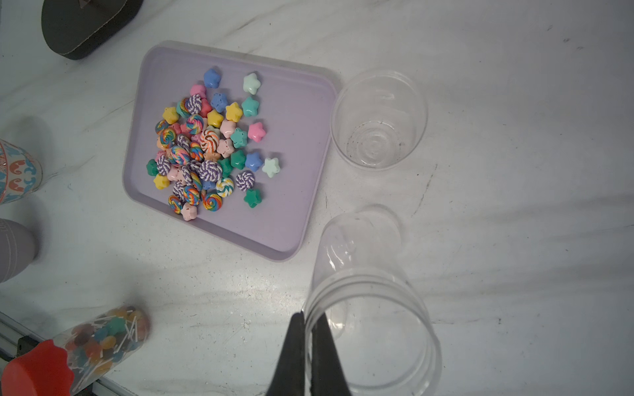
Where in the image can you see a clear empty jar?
[374, 343]

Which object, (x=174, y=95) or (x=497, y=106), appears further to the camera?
(x=174, y=95)

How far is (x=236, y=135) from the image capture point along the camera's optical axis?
291 mm

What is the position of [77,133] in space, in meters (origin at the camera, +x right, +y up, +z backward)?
(-0.410, 0.108, -0.393)

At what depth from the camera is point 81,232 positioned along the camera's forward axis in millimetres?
398

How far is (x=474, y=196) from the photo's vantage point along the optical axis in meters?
0.236

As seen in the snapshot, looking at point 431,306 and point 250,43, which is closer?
point 431,306

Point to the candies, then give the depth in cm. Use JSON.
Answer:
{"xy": [206, 151], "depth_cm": 29.7}

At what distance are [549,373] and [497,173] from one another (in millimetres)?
194

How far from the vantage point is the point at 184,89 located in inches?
12.79

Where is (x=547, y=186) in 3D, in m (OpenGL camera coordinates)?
(0.238, 0.010, -0.219)

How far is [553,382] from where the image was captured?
0.727 feet

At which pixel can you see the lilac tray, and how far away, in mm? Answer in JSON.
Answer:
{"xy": [292, 192], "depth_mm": 288}

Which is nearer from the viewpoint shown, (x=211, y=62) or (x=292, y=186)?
(x=292, y=186)

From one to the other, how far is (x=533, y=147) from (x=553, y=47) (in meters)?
0.090

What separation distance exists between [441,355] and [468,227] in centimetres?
13.7

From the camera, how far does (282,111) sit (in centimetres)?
28.8

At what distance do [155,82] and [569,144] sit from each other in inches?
20.24

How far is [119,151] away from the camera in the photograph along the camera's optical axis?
1.204ft

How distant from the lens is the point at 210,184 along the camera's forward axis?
304 millimetres
